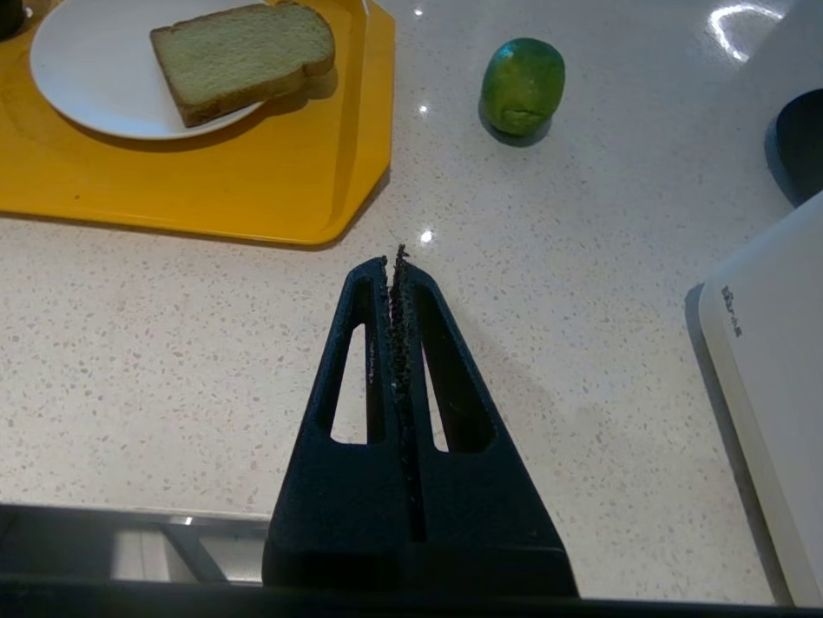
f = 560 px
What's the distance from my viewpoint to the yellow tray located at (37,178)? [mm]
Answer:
394 millimetres
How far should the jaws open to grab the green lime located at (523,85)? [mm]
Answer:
60 millimetres
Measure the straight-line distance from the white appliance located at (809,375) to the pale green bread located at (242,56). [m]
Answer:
0.412 metres
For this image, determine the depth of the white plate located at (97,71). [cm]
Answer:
43.8 centimetres
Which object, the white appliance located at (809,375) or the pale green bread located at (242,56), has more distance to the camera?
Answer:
the pale green bread
